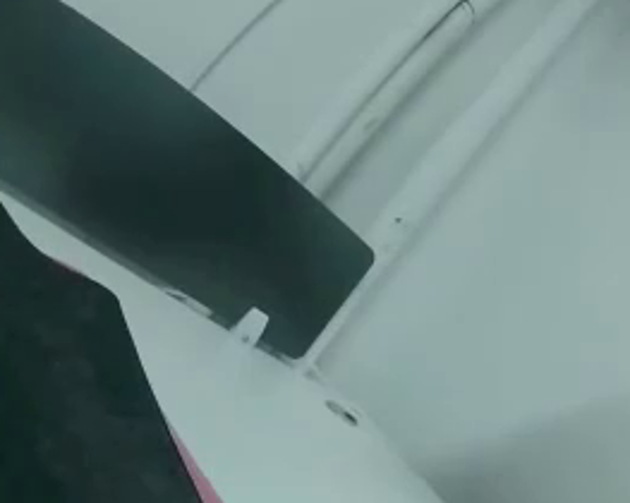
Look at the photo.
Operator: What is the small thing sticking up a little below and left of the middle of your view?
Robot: It is a small white tab.
Operator: how much farther is the point at (123, 197) compared to the point at (216, 477)
In millimetres, please.
Robot: around 296mm
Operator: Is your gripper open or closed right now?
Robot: Can't tell from this view
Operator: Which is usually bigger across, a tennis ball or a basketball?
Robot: A basketball
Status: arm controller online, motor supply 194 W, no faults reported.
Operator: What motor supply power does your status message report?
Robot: 194 W
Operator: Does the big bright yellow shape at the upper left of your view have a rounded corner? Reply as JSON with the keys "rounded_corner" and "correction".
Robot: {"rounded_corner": true, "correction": "The big shape at the upper left is very dark, not bright yellow."}
Operator: how far the spot at (209, 497) from the point at (240, 156)
In millimetres, please.
Robot: around 469mm
Operator: Find the depth of the spot at (209, 497). In millimetres, please.
Robot: around 179mm
